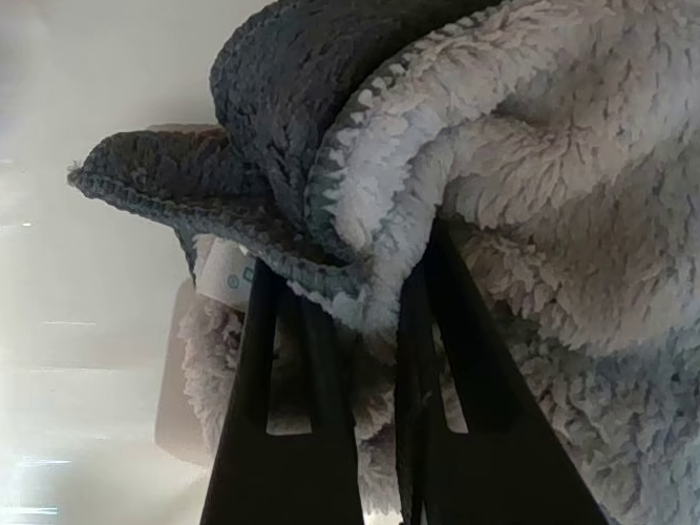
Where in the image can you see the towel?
[593, 217]

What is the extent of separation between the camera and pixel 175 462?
192 mm

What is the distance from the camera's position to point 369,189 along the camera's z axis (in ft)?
0.330

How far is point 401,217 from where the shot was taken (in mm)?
105

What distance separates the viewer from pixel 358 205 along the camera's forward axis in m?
0.100

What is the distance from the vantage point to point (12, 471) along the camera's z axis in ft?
0.638

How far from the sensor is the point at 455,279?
0.106 meters
